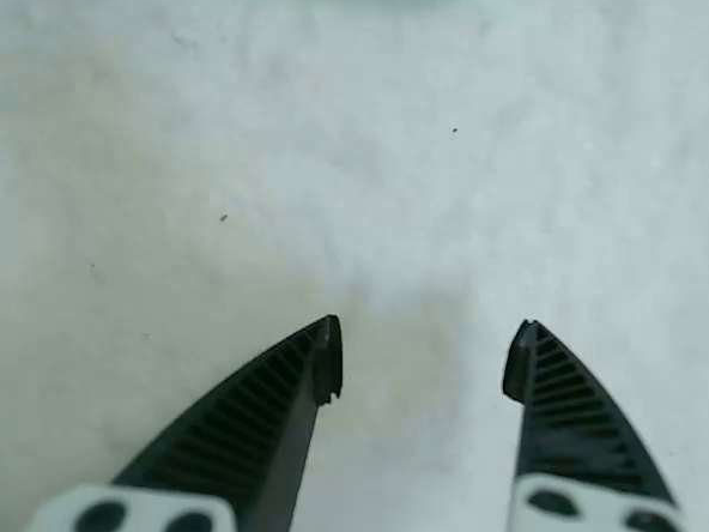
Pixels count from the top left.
[request] Need depth of the surface at (356, 171) from the camera. Report lengths in inches. A rough figure will do.
[reply] About 6 inches
[request] Need depth of the surface at (309, 248) from the camera. Report lengths in inches. A rough figure will do.
[reply] About 6 inches
[request] Need depth of the surface at (527, 7) from the camera. Report lengths in inches. A rough figure will do.
[reply] About 6 inches
